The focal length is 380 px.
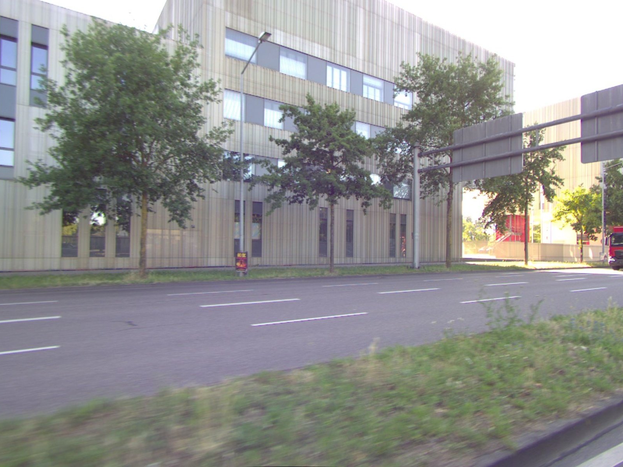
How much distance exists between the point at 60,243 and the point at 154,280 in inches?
352

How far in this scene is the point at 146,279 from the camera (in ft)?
47.6

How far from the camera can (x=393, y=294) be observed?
37.1ft

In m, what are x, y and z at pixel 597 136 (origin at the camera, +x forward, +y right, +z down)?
(17.40, 12.46, -4.07)

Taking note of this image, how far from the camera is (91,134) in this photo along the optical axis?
520 inches

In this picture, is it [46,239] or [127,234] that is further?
[127,234]

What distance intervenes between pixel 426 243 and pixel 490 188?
7.06 metres

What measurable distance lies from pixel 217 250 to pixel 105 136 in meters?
12.8

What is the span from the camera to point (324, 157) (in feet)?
72.4

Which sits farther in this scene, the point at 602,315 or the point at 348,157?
the point at 348,157

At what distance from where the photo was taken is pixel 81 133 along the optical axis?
13.1 metres

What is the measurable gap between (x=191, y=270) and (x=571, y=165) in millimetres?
61704

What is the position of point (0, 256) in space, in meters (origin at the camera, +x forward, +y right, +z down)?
(18.11, -15.29, 1.09)

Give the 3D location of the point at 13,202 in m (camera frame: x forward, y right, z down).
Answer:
(18.43, -14.87, -1.50)

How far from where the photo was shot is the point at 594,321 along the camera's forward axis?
618 centimetres

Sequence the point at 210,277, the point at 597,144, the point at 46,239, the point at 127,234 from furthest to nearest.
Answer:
the point at 127,234
the point at 46,239
the point at 597,144
the point at 210,277

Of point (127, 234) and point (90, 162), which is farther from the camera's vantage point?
point (127, 234)

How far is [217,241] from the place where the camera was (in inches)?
965

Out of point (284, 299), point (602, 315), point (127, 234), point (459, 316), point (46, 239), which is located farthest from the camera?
point (127, 234)

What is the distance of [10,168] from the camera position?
60.5 ft

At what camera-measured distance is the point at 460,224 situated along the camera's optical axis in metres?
39.0

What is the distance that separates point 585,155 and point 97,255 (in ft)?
80.6

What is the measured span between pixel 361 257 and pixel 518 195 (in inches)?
584
